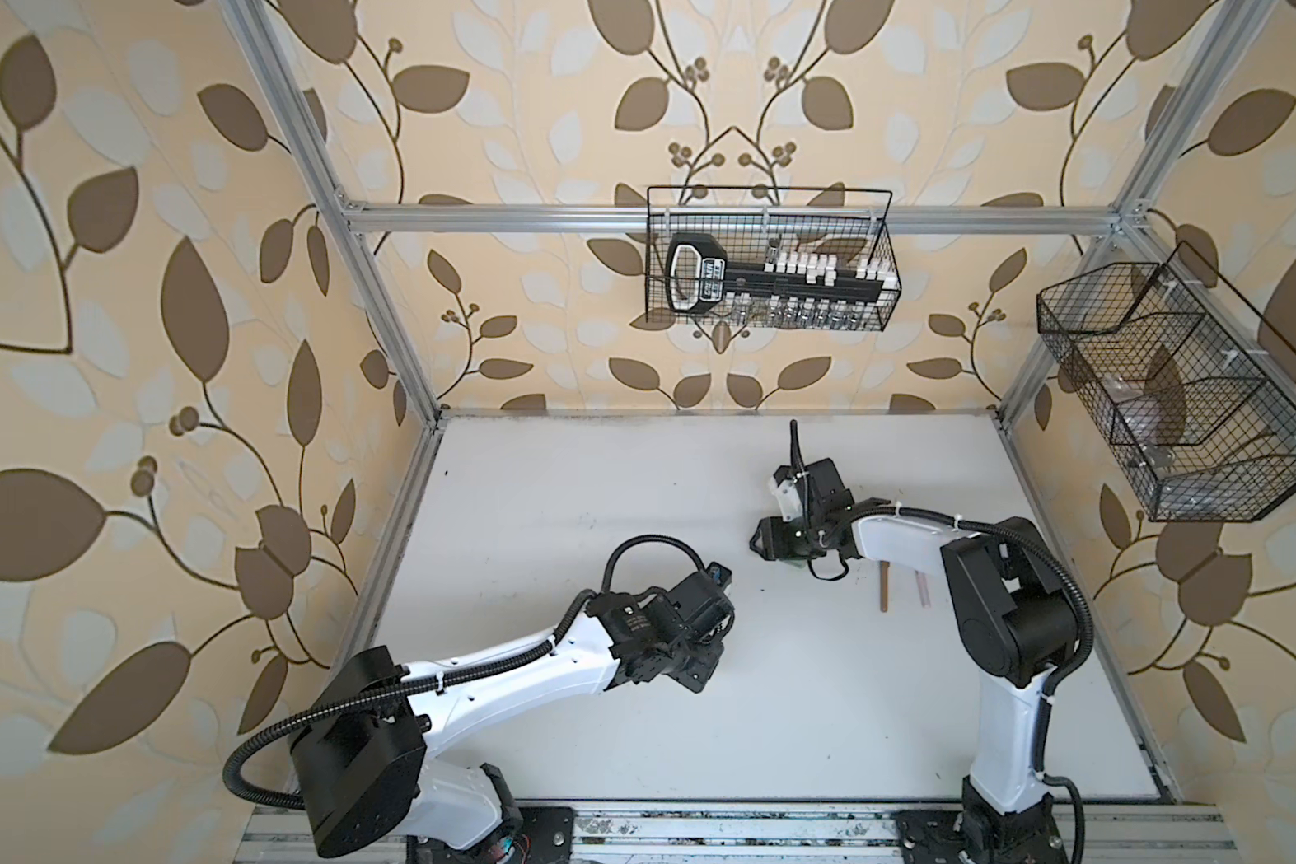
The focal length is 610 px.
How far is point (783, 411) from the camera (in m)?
1.25
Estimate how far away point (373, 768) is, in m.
0.41
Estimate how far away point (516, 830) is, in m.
0.67
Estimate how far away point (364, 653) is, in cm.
45.4
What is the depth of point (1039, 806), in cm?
64.4
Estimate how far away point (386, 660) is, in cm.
45.4
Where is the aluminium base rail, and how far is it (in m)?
(644, 847), 0.761 m
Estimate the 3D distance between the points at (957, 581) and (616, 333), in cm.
76.3
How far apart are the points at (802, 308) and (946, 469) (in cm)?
45.0
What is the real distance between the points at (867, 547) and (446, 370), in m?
0.87
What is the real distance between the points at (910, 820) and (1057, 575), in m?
0.44
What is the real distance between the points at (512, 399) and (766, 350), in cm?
52.1
